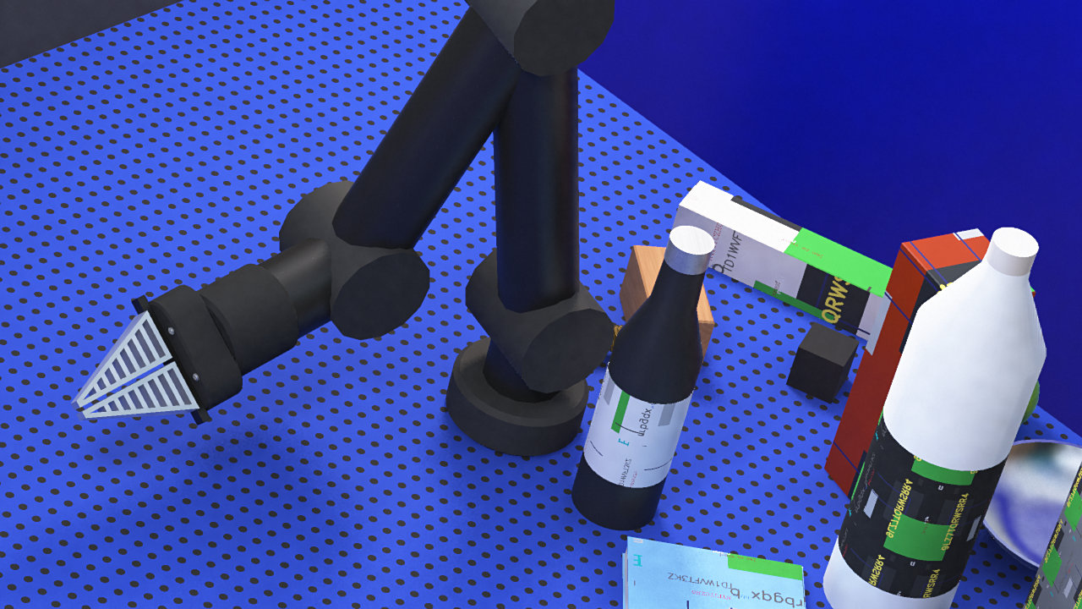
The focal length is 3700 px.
1. Compute the depth of the cube @ x=822, y=363 in camera coordinates. Answer in feet. A rough figure will do. Digits only.
9
2. the depth at the box @ x=787, y=260 in feet? A rough figure will do. Digits only.
9
3. Range to the bottle @ x=942, y=437 in feet? A rough figure will do. Digits only.
8
